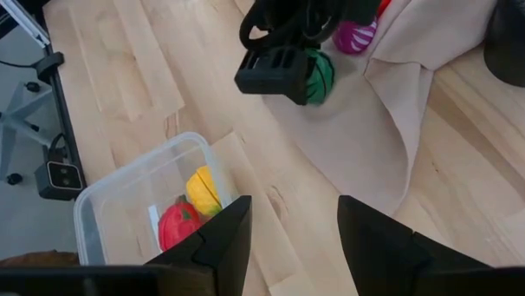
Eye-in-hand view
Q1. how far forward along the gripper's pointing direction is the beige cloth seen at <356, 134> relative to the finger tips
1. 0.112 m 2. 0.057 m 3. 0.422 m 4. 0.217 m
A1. 4

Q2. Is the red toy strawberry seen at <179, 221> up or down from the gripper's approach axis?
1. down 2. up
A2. 1

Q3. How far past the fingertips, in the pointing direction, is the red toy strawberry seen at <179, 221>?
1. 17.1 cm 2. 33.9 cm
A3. 1

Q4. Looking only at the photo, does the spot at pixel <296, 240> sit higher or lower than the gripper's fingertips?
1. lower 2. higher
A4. 1

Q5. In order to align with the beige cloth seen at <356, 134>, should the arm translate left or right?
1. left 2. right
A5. 2

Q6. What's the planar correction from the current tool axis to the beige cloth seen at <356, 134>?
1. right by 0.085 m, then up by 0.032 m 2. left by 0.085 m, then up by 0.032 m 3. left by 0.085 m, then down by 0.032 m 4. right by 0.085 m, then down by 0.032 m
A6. 4

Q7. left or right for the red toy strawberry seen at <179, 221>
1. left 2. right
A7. 1

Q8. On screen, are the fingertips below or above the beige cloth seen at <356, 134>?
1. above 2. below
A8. 2

